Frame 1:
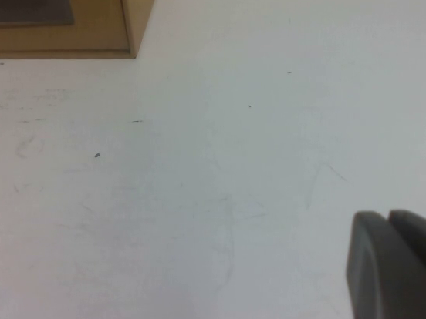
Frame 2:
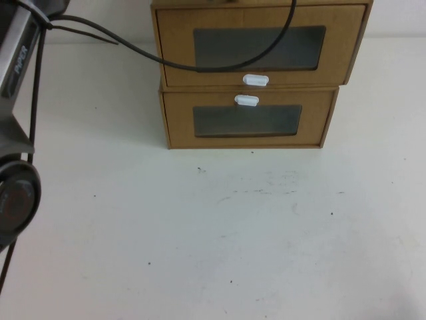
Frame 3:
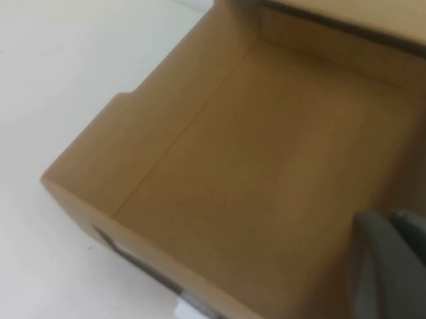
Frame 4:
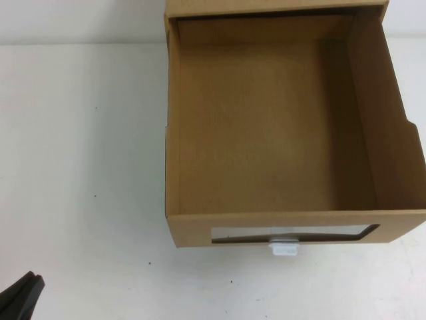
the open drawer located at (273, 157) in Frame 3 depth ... 0.504 m
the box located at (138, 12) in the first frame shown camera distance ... 0.448 m
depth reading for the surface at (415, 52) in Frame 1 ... 0.438 m
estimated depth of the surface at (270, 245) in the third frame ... 0.454 m
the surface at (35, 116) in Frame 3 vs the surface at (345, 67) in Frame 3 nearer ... the surface at (345, 67) in Frame 3
